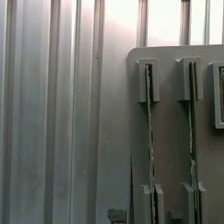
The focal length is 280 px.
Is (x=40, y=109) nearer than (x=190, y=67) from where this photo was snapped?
No

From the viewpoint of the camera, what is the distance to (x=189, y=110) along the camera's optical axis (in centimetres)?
24.0

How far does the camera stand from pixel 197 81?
0.228m

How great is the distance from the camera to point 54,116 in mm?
266

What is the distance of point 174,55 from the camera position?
25.3 centimetres

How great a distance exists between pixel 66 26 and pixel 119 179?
150mm

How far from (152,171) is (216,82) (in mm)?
94

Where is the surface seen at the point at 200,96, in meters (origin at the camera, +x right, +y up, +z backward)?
(0.073, 0.012, -0.228)

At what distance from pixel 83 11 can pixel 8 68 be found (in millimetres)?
87

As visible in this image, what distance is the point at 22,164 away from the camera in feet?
0.878

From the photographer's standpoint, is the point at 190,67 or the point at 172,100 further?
the point at 172,100

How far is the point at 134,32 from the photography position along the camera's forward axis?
0.856 feet

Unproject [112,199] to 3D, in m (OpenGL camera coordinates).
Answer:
(0.000, -0.082, -0.264)

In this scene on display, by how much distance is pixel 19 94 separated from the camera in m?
0.267

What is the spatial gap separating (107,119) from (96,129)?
0.013m

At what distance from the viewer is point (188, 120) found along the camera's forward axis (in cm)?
25.0

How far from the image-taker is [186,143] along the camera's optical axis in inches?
9.89

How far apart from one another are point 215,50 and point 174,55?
0.038 m

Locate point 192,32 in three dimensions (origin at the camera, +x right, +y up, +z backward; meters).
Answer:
(0.075, 0.074, -0.259)

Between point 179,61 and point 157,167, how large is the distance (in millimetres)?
97

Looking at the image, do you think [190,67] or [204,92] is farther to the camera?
[204,92]
